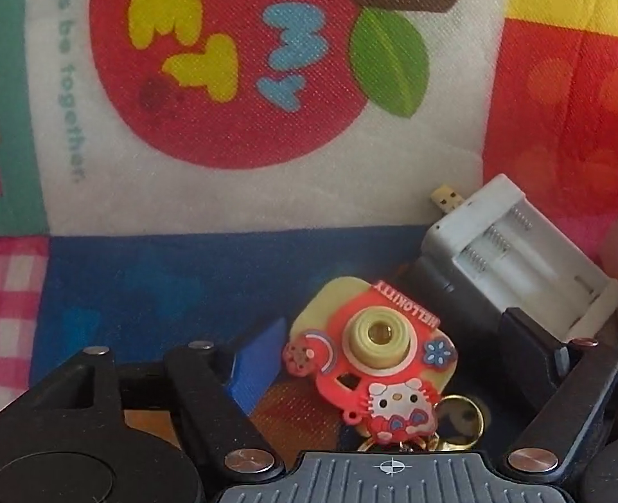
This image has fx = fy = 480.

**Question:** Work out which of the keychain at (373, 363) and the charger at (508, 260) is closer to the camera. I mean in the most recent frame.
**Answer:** It looks like the keychain is nearer.

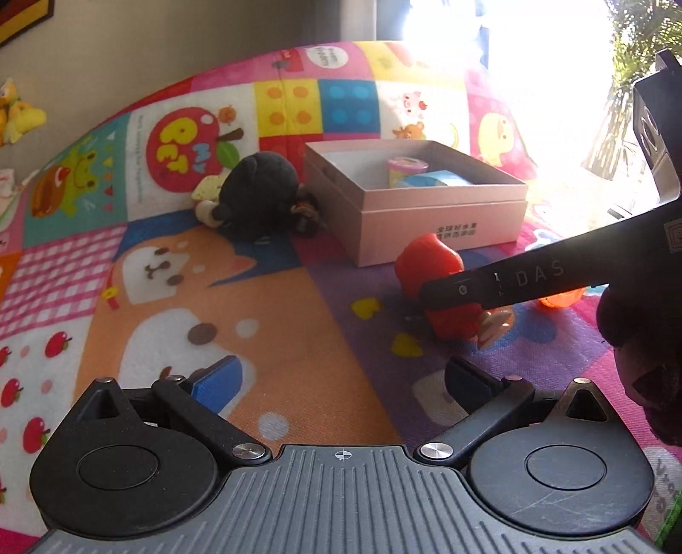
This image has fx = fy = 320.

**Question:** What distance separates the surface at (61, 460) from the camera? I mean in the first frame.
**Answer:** Somewhere near 5.9cm.

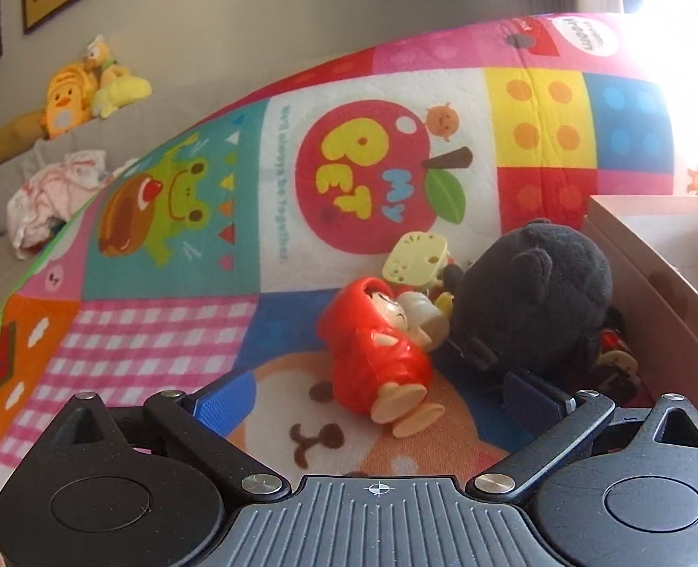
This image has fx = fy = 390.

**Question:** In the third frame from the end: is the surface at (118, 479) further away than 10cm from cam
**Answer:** No

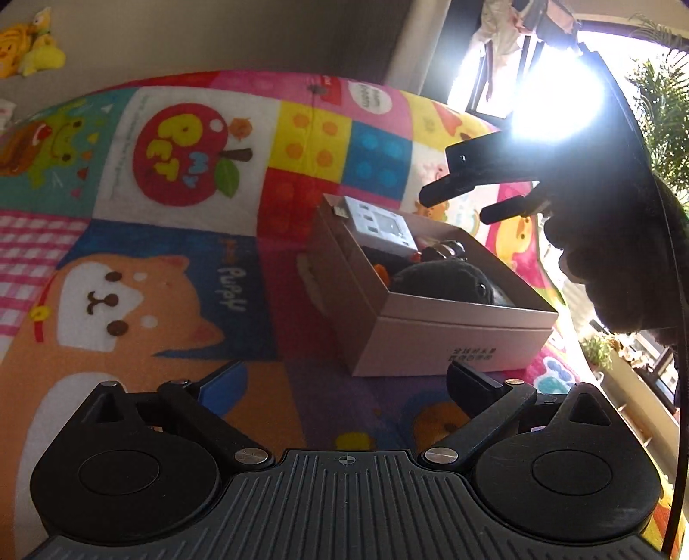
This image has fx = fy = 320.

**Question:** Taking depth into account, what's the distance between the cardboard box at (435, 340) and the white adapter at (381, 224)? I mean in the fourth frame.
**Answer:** Roughly 13.7cm in a straight line.

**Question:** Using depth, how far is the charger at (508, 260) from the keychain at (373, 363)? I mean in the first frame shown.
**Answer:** Straight line: 7.3cm.

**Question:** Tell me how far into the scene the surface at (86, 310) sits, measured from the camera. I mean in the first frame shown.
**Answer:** Maybe 18.8cm.

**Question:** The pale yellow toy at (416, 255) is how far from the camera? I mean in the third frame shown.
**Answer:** It's roughly 28.3cm from the lens.

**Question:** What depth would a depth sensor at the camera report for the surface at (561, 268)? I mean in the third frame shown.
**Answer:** I'd estimate 15.7cm.

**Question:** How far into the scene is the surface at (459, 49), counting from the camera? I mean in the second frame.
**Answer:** Estimated at 53.4cm.

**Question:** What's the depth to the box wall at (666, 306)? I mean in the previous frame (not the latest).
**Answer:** That's 15.0cm.

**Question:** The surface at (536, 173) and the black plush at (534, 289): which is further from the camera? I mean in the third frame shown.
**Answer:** The surface at (536, 173) is further.

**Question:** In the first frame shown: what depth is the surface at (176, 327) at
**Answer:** Somewhere near 18.5cm.

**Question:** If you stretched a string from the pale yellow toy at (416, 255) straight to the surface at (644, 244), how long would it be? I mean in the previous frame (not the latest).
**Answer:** That's roughly 15.9cm.

